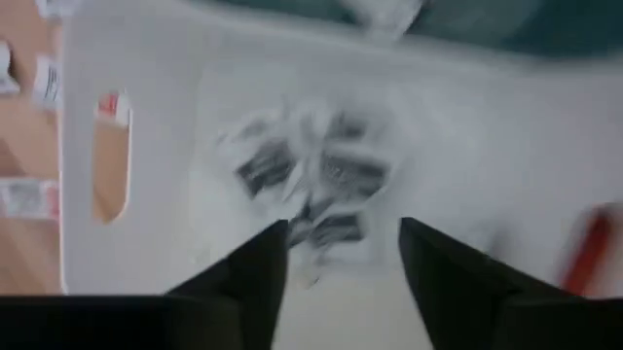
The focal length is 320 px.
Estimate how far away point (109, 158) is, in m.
0.20
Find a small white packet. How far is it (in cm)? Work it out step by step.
Position in the image: (46, 87)
Opposite edges: (47, 56), (47, 108)
Size in the image = 108 - 56 = 52 px
Actual size ≈ 3.2 cm
Depth = focal length × actual size / size in the image = 320 × 3.2 / 52 = 19.7 cm
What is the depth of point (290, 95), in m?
0.17
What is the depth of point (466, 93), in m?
0.15
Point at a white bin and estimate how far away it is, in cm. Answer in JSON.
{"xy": [204, 62], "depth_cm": 17.4}
